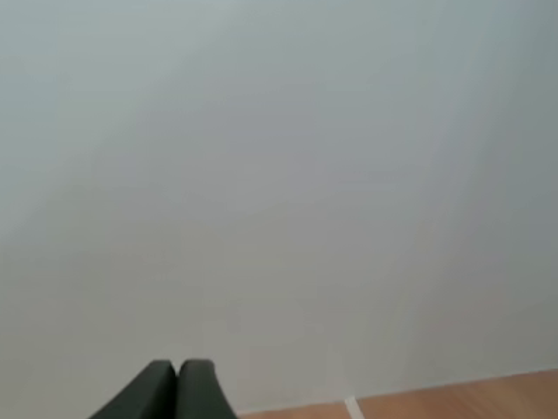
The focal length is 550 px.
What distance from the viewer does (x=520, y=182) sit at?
52.3 centimetres

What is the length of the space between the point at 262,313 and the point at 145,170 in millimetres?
175

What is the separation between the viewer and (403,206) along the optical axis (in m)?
0.51

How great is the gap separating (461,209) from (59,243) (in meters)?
0.37

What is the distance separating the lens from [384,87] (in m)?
0.47

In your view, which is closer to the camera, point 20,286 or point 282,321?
point 20,286

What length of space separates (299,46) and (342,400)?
13.75 inches

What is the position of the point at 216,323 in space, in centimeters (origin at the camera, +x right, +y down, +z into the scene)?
(-6.0, 10.8, 51.2)

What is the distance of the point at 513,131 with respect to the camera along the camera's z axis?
50.7 cm

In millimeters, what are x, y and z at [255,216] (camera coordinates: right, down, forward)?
(-21, 7, 487)

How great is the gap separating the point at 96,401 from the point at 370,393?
0.28 m

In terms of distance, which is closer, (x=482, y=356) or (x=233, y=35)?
(x=233, y=35)

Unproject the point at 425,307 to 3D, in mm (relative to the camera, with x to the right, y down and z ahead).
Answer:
(144, 97, 544)

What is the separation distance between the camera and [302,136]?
0.47m

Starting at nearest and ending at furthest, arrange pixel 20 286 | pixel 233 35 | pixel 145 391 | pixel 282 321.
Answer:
pixel 145 391 → pixel 233 35 → pixel 20 286 → pixel 282 321

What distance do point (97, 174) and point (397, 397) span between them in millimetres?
371

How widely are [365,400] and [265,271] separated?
0.591 feet

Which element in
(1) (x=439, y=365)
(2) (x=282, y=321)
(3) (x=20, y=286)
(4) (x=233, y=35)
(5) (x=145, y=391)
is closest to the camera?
(5) (x=145, y=391)

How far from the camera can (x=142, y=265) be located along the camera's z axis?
19.03 inches

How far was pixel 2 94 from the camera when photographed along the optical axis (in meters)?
0.42

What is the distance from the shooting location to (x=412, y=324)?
1.795ft

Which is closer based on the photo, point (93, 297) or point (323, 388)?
point (93, 297)

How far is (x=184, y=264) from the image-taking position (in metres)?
0.49
